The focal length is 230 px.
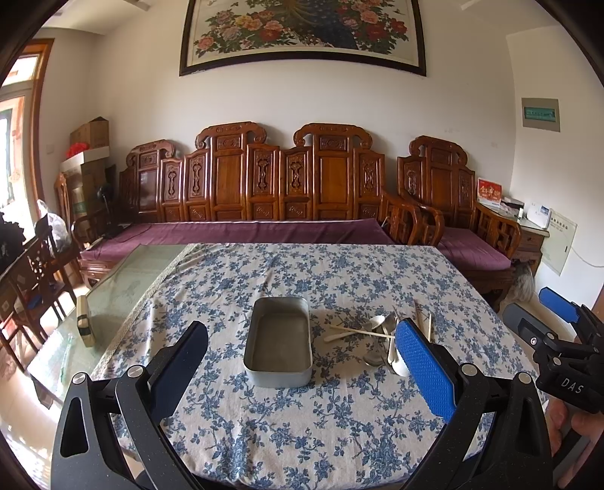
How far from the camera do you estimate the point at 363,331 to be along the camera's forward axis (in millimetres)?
489

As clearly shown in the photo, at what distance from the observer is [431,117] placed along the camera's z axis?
4.196ft

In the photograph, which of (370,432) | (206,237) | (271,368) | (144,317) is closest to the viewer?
(370,432)

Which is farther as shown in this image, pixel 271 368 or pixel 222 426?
pixel 271 368

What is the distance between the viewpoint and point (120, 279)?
25.90 inches

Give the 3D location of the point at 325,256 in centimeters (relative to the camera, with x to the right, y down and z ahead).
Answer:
(8.4, 0.0, 82.4)

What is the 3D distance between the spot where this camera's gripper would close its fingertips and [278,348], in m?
0.366

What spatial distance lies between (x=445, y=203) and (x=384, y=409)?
1582mm

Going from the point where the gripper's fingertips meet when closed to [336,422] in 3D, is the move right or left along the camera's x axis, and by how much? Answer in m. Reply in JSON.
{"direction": "right", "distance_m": 0.058}

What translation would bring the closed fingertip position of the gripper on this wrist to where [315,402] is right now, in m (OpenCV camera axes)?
(0.025, 0.219, 0.216)

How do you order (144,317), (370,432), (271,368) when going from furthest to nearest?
1. (144,317)
2. (271,368)
3. (370,432)

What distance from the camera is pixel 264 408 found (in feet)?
1.093

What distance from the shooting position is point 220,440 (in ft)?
0.875

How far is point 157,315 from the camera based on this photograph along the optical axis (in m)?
0.508

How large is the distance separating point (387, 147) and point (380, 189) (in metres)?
0.314

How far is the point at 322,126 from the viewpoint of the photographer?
52.75 inches

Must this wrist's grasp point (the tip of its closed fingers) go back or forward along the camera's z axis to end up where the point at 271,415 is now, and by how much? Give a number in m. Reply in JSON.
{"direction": "forward", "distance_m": 0.190}

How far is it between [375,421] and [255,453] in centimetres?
20.2

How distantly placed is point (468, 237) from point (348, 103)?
3.945 feet

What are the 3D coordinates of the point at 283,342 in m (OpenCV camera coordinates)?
(-0.038, 0.184, 0.472)

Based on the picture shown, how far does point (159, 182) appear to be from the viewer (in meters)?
1.466

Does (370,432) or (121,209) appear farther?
(121,209)

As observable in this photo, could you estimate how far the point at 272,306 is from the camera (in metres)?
0.539

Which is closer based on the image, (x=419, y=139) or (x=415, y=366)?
(x=415, y=366)

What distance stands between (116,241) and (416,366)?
5.657 feet

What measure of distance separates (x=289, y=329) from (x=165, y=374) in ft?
1.495

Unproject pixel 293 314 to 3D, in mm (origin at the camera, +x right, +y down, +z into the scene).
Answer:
(-18, 140, 546)
